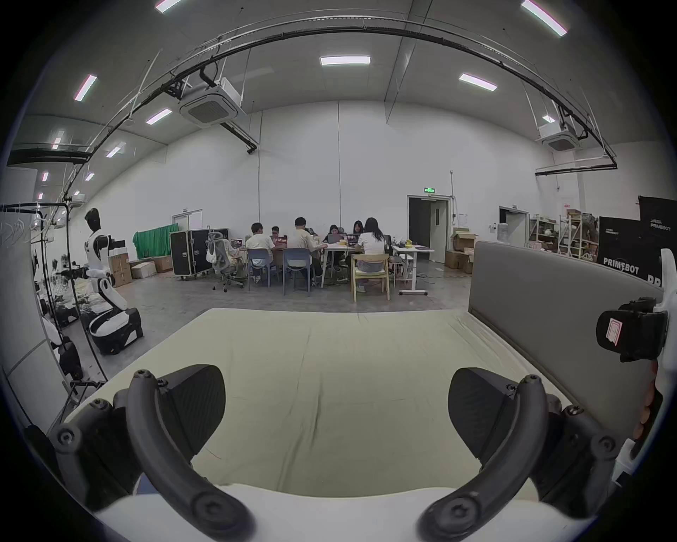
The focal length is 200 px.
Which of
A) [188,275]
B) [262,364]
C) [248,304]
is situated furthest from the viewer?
[188,275]

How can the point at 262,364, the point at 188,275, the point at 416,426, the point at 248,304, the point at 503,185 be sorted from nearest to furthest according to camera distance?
the point at 416,426, the point at 262,364, the point at 248,304, the point at 188,275, the point at 503,185

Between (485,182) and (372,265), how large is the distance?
6.138m

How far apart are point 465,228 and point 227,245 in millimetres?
6776

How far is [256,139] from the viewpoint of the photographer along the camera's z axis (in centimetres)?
536.1

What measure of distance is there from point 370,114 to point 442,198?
3.627m

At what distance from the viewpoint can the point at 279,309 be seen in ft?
8.898

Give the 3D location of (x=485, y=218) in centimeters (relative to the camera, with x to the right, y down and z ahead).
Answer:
(518.3, -187.2, 569.3)

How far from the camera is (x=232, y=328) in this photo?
3.630 ft

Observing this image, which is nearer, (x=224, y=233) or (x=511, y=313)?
(x=511, y=313)

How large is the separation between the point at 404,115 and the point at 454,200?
10.864 ft

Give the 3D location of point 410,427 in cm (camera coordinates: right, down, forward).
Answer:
(21.9, 47.3, 46.6)

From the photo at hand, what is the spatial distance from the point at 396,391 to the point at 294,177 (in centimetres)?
621.6

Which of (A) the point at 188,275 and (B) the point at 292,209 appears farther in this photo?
(B) the point at 292,209

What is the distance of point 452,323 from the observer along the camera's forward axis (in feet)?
3.630

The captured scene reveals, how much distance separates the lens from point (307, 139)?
536.7 centimetres

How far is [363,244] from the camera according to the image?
289.5 centimetres

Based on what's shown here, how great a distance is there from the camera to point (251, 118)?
517.3 cm

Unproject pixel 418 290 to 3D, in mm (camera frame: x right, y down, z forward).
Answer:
(1320, 315, 3168)

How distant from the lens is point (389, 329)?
1.105m

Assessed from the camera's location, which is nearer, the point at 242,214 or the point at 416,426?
the point at 416,426

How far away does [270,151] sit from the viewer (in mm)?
5456

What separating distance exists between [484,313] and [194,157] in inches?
352.60
